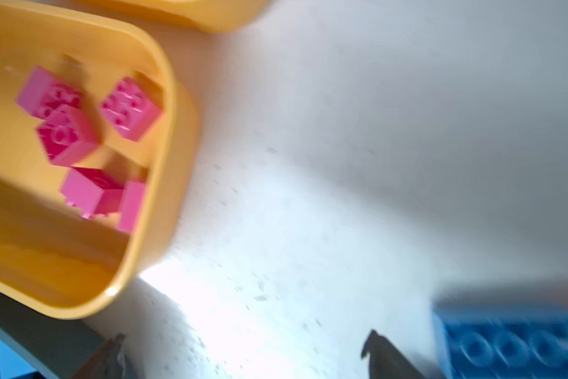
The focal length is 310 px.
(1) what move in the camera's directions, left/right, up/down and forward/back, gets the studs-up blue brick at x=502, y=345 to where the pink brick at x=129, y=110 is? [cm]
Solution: 22.0 cm to the left / 12.7 cm up / 6.0 cm forward.
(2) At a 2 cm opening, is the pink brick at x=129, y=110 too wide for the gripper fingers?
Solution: Yes.
